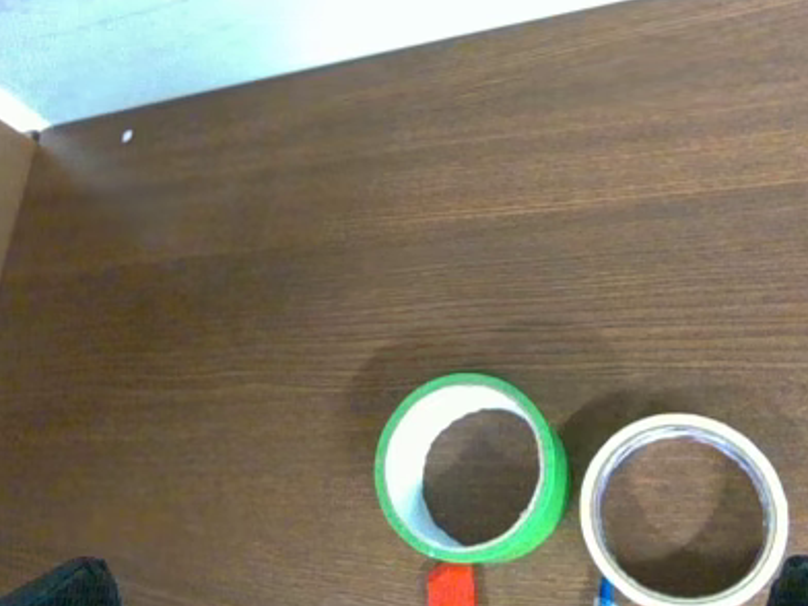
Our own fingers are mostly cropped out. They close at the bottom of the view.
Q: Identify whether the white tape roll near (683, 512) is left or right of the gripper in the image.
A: It's right for the white tape roll near (683, 512).
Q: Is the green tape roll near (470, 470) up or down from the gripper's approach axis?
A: It's down.
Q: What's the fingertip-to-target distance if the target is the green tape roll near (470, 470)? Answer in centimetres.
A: Distance is 28.0cm.
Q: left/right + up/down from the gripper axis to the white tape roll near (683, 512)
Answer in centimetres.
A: It's 11.6cm to the right and 14.3cm down.
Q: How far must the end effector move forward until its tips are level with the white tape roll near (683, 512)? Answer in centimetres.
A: 19.2cm along the approach axis.
